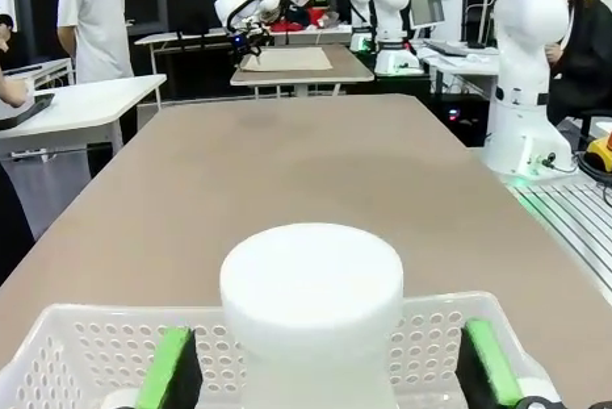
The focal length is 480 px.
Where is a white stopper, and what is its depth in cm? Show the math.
Position in the image: (310, 289)
Opposite edges: (221, 293), (402, 293)
Size in the image = 402 - 221 = 181 px
True size ≈ 4.8 cm
Depth = focal length * true size / size in the image = 480 * 4.8 / 181 = 12.7 cm
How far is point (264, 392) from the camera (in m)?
0.133
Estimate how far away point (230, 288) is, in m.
0.124
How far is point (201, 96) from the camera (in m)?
4.744
